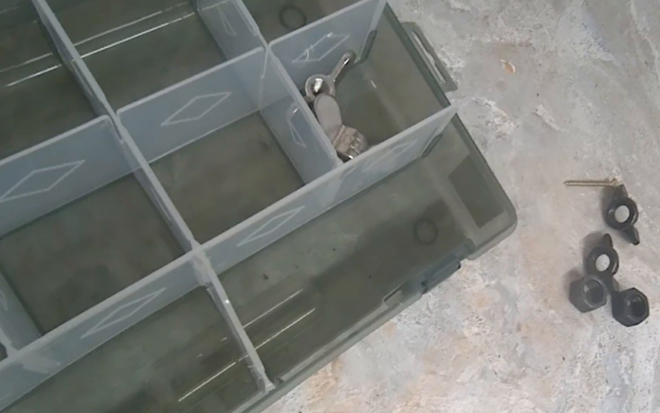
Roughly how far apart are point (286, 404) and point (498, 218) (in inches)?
5.77

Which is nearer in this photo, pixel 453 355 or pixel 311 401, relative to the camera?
pixel 311 401

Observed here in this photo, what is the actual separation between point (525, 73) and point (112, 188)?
10.49 inches

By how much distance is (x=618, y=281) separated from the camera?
12.72 inches

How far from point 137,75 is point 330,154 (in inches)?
4.77

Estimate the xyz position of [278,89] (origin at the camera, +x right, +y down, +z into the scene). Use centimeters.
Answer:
(-2.2, -5.0, 27.1)

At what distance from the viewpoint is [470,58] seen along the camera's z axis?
1.171 feet

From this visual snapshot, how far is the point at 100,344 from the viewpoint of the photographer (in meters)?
0.26

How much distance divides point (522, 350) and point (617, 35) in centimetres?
24.7

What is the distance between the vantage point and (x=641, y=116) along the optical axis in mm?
371

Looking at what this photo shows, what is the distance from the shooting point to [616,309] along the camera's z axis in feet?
1.02

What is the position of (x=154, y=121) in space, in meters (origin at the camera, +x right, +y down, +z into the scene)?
(-0.077, -0.033, 0.263)

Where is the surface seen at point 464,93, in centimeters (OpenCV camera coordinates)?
(9.0, -6.8, 34.7)

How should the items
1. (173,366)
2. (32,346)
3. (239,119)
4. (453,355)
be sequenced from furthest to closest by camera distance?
(239,119) > (453,355) > (173,366) > (32,346)

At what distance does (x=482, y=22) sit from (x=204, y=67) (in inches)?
7.32

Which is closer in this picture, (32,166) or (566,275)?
(32,166)

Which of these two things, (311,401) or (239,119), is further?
(239,119)

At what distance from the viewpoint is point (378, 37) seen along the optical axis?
0.31 m

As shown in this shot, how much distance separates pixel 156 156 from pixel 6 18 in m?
0.08

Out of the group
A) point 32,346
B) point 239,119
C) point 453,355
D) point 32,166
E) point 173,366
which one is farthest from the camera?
point 239,119

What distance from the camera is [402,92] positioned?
1.021 ft

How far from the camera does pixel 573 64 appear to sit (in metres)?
0.37

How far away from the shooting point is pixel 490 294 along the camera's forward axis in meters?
0.30
